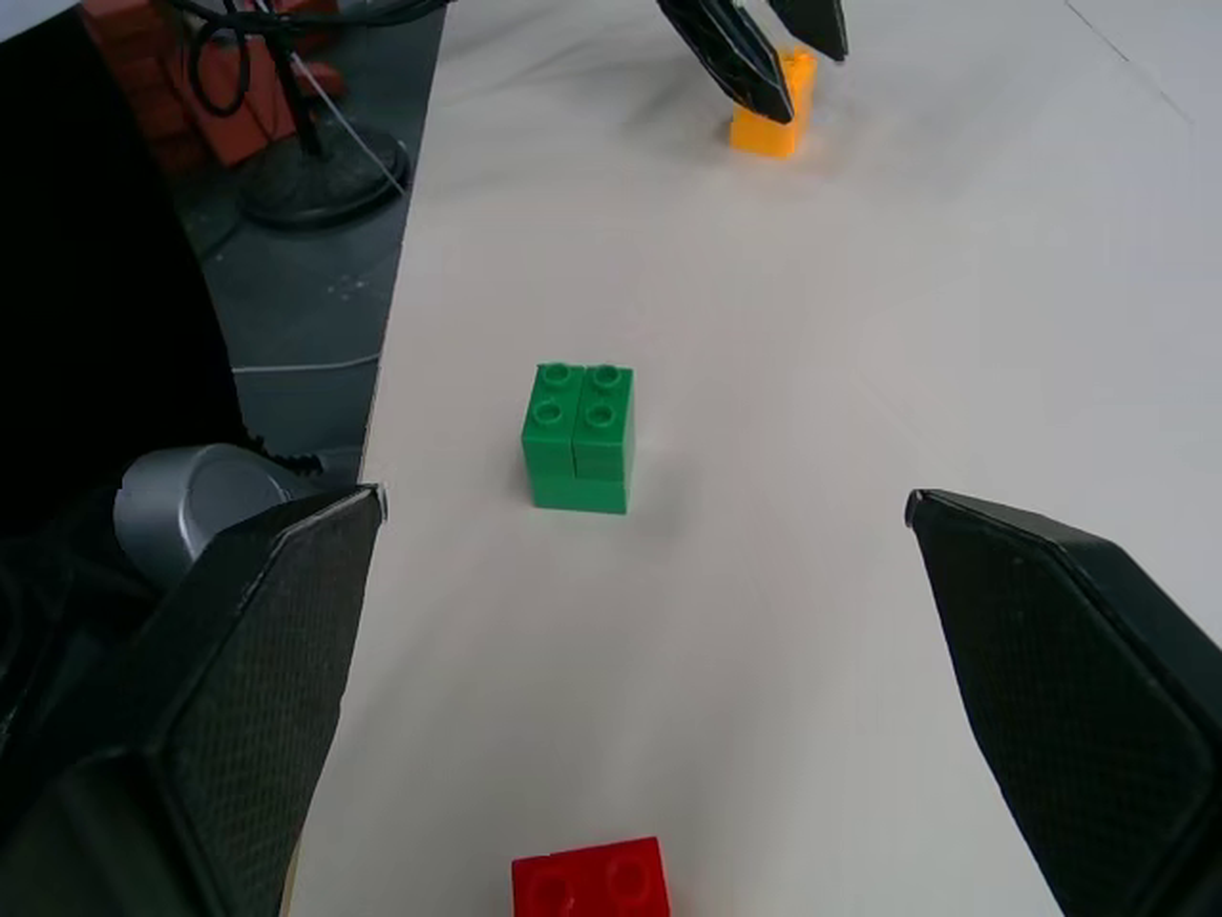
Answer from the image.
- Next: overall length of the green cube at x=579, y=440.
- 4.5 cm.
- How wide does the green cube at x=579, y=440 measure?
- 3.1 cm.
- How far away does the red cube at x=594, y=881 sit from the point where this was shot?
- 13.7 cm.
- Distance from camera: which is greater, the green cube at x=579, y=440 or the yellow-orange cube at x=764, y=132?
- The yellow-orange cube.
